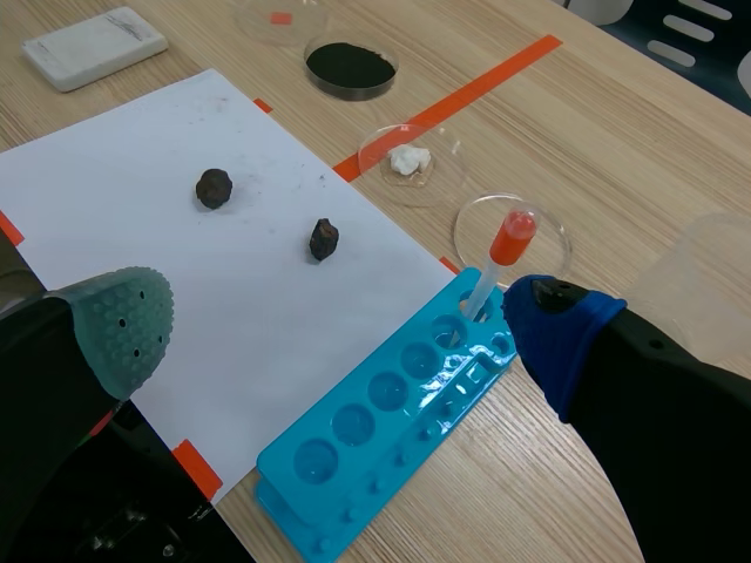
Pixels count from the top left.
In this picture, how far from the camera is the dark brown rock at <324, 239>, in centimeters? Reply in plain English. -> Its depth is about 31.2cm.
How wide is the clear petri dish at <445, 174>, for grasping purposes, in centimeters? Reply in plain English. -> It's about 9.0cm across.
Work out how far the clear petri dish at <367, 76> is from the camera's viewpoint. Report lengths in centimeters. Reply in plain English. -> Depth: 42.5cm.
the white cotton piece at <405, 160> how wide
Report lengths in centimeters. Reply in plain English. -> Looks like 3.3cm.
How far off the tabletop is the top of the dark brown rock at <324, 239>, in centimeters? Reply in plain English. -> Its top is 2.0cm up.
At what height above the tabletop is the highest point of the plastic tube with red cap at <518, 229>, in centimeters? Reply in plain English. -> Its top is 15.3cm up.
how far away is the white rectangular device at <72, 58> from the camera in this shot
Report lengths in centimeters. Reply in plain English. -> That's 37.7cm.
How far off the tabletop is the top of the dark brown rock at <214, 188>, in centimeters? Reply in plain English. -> It reaches 1.9cm.
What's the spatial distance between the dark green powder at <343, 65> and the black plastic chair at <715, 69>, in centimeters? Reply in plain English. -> Close to 101.4cm.
